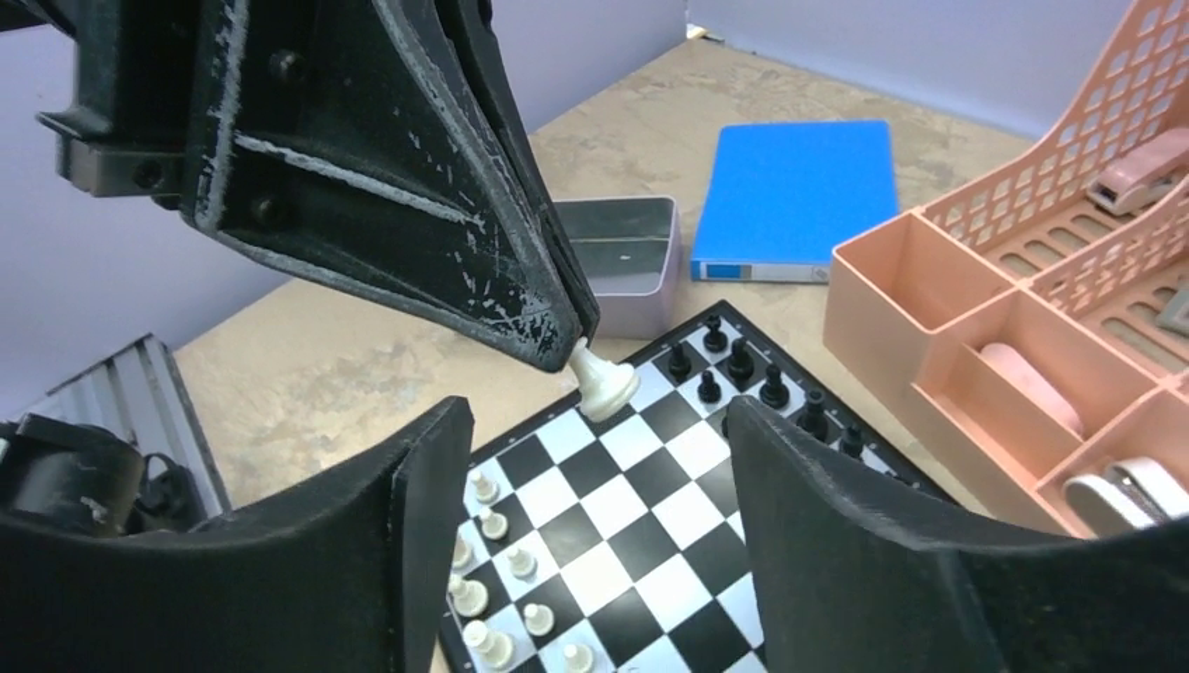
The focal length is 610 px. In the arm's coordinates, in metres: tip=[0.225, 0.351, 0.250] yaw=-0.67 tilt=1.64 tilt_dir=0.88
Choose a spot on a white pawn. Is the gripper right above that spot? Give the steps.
White pawn: pixel (609, 382)
Where the gripper would land: (599, 408)
Gap right in the picture ≈ 0.005 m
Gap up in the picture ≈ -0.003 m
Picture right, in the arm's axes = (cos(yaw), sin(yaw)) = (cos(-0.67), sin(-0.67)) = (0.784, -0.621)
Picture up, in the arm's axes = (-sin(yaw), cos(yaw)) = (0.621, 0.784)
Move = gap right · picture right + gap up · picture up = 0.005 · (0.784, -0.621) + (-0.003) · (0.621, 0.784) = (0.002, -0.005) m
Goal = tip + move = (0.225, 0.351) + (0.002, -0.005) = (0.227, 0.346) m
Distance to move = √(0.002² + (-0.005)²) = 0.005 m
Lined up (within 0.02 m)? 0.005 < 0.02, so yes
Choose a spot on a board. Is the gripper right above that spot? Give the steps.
Board: pixel (617, 504)
Where the gripper would land: (599, 408)
Gap right in the picture ≈ -0.038 m (as if seen from straight overhead; perspective puts the point's pixel right of the landing spot)
Gap up in the picture ≈ 0.093 m (as if seen from straight overhead; perspective puts the point's pixel below the landing spot)
Picture right, in the arm's axes = (cos(yaw), sin(yaw)) = (cos(-0.67), sin(-0.67)) = (0.784, -0.621)
Picture up, in the arm's axes = (-sin(yaw), cos(yaw)) = (0.621, 0.784)
Move = gap right · picture right + gap up · picture up = -0.038 · (0.784, -0.621) + 0.093 · (0.621, 0.784) = (0.028, 0.097) m
Goal = tip + move = (0.225, 0.351) + (0.028, 0.097) = (0.253, 0.448) m
Distance to move = √(0.028² + 0.097²) = 0.101 m
Lined up (within 0.02 m)? 0.101 ≥ 0.02, so no
